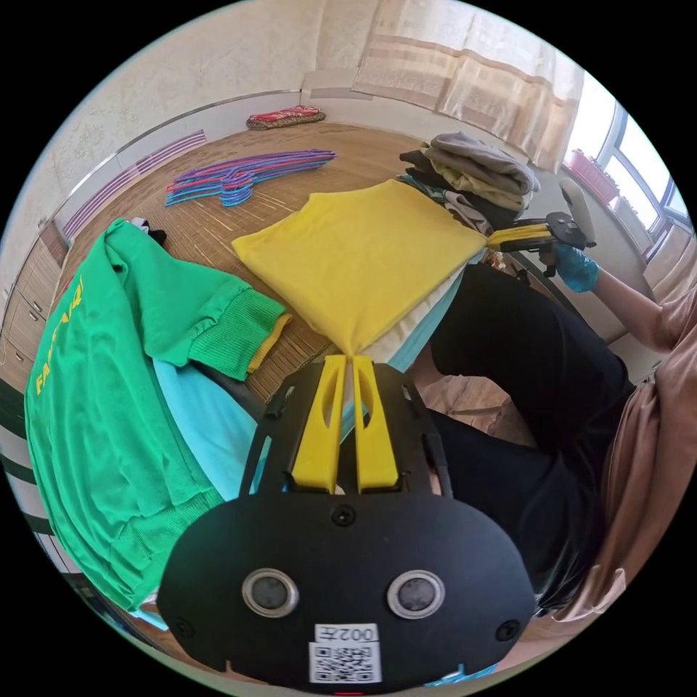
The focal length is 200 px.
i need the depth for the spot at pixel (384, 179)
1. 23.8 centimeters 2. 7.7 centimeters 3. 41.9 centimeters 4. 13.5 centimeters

3.

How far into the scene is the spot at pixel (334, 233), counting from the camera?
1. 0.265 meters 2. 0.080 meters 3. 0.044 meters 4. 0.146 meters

1.

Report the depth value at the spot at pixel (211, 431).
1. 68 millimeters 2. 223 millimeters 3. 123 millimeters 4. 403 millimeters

3.

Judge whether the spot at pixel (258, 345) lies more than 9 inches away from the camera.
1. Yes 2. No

2.

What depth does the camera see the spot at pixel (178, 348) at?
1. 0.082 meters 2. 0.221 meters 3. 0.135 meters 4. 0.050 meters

3.

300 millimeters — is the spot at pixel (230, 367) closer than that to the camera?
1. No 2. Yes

2.

